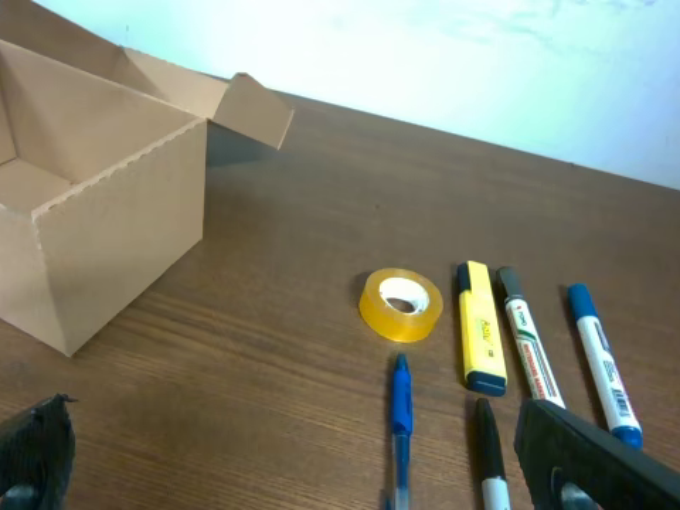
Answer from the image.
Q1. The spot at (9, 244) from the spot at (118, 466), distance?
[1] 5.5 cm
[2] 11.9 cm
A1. 2

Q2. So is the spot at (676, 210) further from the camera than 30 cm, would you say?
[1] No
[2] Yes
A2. 2

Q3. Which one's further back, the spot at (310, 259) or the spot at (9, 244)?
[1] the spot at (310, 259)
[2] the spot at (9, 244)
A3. 1

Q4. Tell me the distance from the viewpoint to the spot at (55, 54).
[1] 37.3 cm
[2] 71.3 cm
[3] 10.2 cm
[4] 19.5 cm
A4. 1

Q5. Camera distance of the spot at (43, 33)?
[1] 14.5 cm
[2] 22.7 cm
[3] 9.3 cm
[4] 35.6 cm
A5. 4

